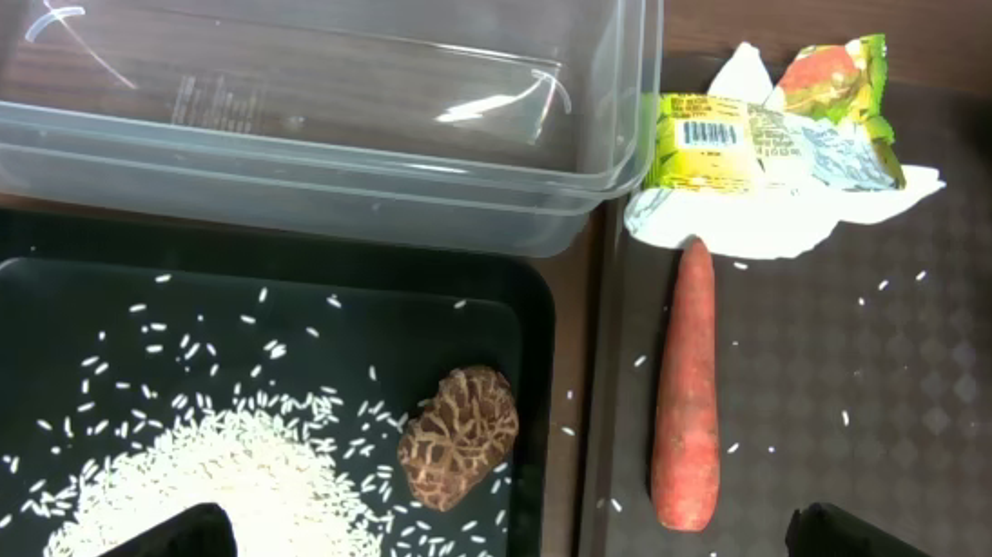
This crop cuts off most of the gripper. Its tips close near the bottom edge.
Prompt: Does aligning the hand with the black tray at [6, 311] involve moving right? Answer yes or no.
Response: no

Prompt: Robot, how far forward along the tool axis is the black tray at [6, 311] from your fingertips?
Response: It's 17.1 centimeters.

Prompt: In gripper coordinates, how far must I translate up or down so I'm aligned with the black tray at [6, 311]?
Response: It's 3.8 centimeters down.

